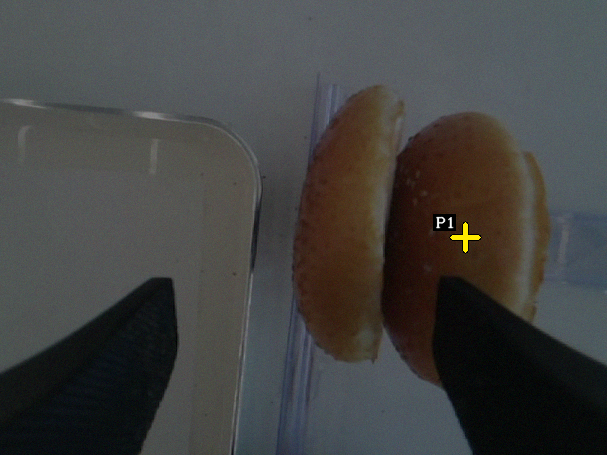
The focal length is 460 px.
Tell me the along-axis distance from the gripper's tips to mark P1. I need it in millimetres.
10 millimeters
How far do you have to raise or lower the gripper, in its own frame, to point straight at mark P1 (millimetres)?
up: 16 millimeters
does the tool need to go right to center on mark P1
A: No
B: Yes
B
